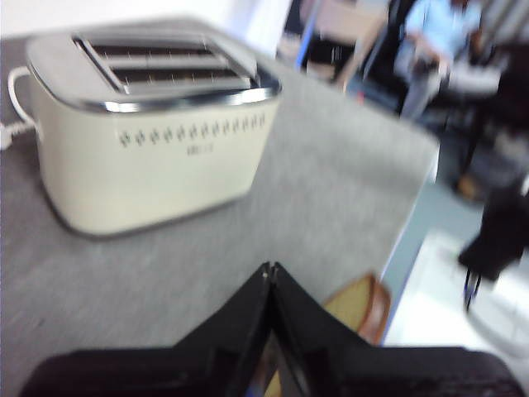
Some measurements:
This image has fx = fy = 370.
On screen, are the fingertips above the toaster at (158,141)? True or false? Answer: False.
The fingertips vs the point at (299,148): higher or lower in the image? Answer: The fingertips are lower in the image.
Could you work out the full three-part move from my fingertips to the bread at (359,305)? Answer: Move the gripper 7 centimeters to the right, 11 centimeters down and 14 centimeters forward.
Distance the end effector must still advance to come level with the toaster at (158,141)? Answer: About 24 centimeters, forward only.
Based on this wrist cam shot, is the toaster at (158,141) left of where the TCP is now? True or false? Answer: true
